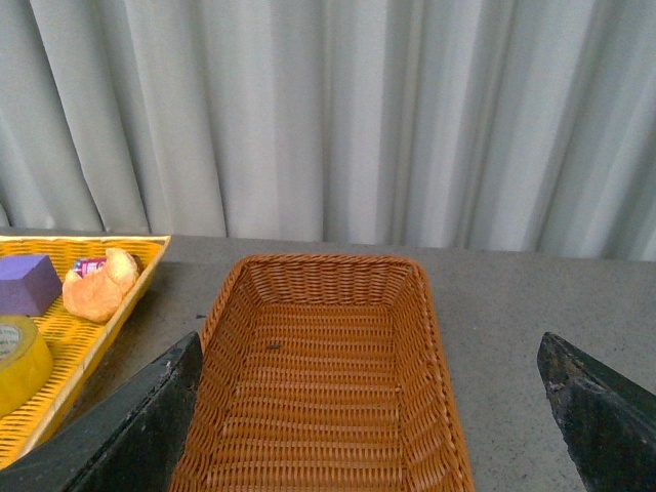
(1) Which way should the tape slide to reach the nearer side edge of the photo, left or right?
Solution: Left
(2) Is the right half of the image free of the tape?
Solution: Yes
